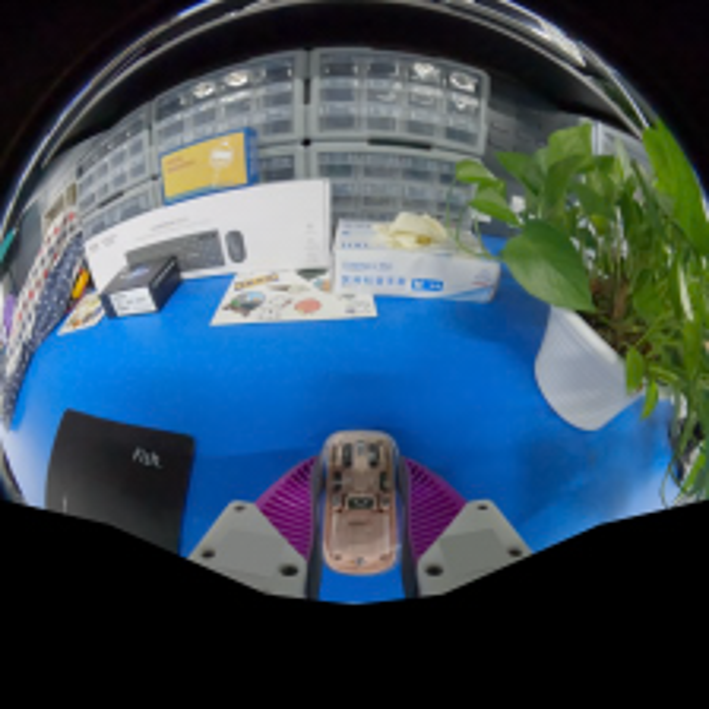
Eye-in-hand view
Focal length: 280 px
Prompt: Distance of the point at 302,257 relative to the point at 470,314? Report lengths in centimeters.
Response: Estimated: 25.8 cm.

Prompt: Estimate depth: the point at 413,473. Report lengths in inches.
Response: The depth is 5.2 in.

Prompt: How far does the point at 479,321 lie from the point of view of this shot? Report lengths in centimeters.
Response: 33.5 cm.

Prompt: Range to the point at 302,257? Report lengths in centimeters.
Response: About 40.1 cm.

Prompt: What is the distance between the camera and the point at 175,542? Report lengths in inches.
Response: Looks like 5.3 in.

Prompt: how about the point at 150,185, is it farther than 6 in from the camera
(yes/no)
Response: Yes.

